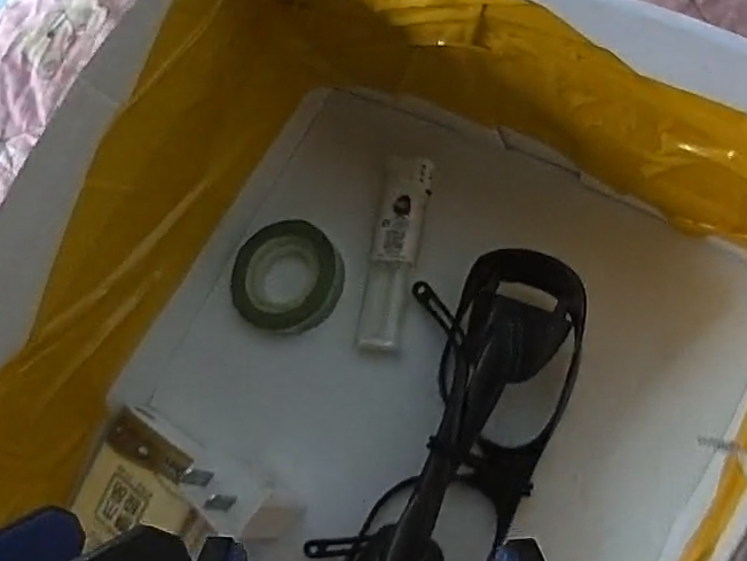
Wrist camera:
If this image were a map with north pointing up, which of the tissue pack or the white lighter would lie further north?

the white lighter

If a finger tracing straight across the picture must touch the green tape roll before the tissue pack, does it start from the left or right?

right

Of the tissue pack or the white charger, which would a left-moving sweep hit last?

the tissue pack

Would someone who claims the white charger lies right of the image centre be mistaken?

yes

